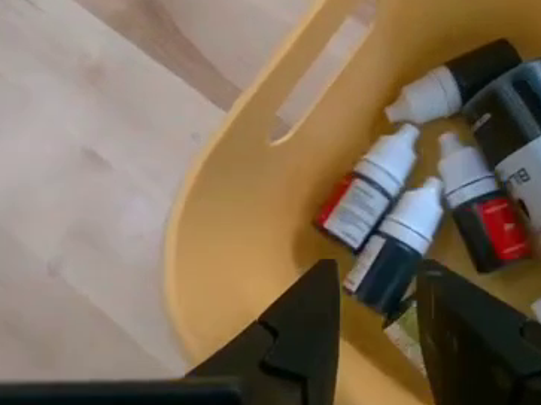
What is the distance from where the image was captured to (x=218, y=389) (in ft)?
0.118

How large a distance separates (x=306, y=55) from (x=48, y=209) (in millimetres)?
137

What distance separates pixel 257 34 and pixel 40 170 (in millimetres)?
102

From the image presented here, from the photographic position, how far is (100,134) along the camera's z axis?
202 mm

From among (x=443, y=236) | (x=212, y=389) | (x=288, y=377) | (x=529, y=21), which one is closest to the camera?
(x=212, y=389)

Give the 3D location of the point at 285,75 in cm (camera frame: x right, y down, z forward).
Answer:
(0.4, -2.8, 10.6)

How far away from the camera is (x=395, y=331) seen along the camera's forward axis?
0.147 m

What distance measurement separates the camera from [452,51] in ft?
0.517

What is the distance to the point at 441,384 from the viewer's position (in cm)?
8.3

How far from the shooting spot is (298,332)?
7.0cm

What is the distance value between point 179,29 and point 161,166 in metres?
0.058

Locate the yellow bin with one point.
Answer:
(298, 119)

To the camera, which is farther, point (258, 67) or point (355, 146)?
point (258, 67)

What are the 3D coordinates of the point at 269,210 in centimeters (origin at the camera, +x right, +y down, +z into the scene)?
(0.0, 0.2, 13.8)

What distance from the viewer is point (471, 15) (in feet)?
0.472

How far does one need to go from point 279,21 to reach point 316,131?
80mm

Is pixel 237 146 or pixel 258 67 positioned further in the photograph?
pixel 258 67

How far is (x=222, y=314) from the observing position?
11.3 centimetres
